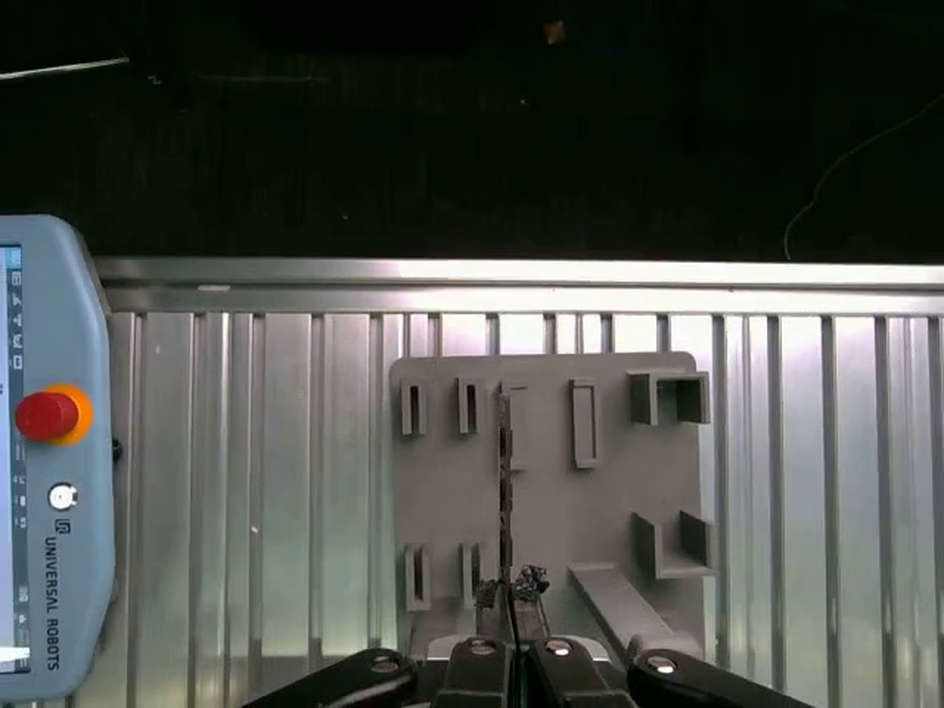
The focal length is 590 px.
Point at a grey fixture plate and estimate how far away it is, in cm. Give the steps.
Location: (604, 515)
Opposite edges: (395, 509), (699, 501)
Size in the image = sqrt((699 - 395)**2 + (509 - 501)**2) = 304 px
Physical size ~ 20.5 cm
Distance = focal length * physical size / size in the image = 590 * 20.5 / 304 = 39.8 cm
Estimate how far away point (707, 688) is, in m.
0.10
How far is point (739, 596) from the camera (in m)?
0.40
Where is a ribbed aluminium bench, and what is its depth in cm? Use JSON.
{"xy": [297, 487], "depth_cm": 39.2}
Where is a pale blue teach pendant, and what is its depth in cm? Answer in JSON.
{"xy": [53, 487], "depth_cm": 34.9}
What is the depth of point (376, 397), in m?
0.40
